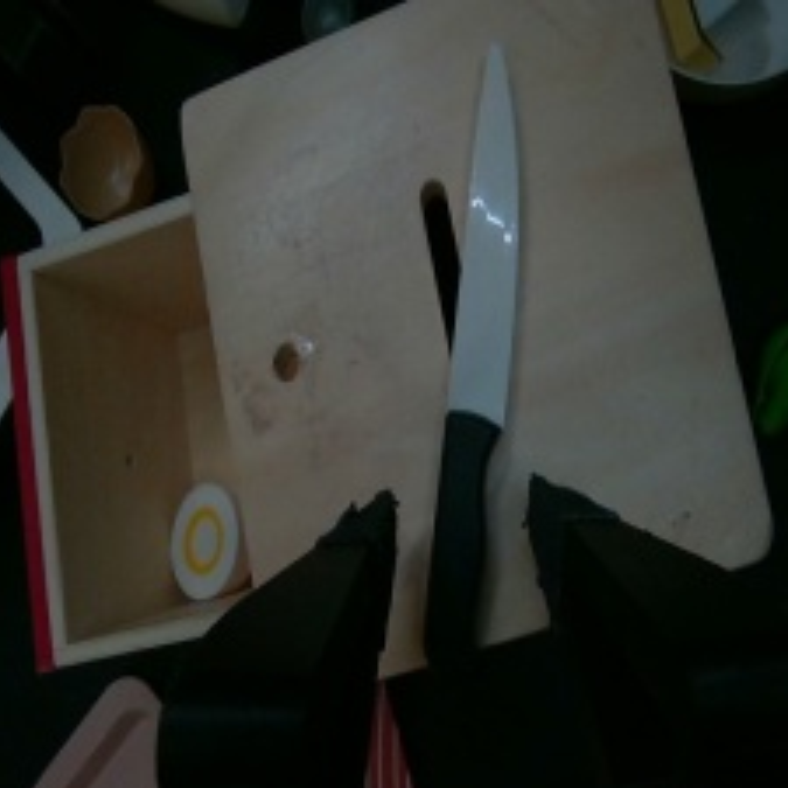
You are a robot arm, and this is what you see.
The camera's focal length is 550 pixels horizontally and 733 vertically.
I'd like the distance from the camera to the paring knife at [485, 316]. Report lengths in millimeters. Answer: Roughly 155 millimeters
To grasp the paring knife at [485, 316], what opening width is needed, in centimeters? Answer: Roughly 1.7 centimeters
